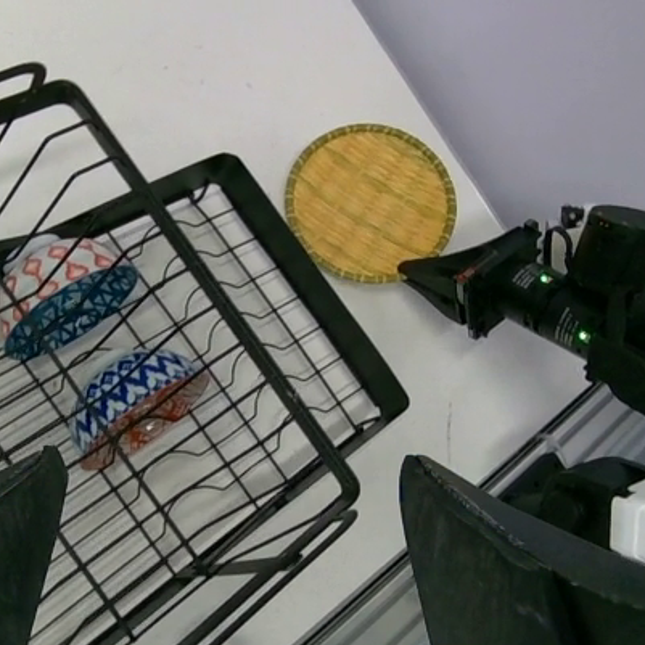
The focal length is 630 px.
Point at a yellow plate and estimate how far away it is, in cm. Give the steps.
Position in the image: (370, 193)
Edges: (328, 132), (406, 259)
Span in pixels = √((406 − 328)² + (259 − 132)²) = 149 px
Real span ≈ 16.3 cm
Depth = focal length × real span ÷ span in pixels = 630 × 16.3 ÷ 149 = 68.9 cm
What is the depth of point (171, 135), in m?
0.630
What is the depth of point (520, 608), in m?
0.082
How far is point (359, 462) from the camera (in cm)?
61.4
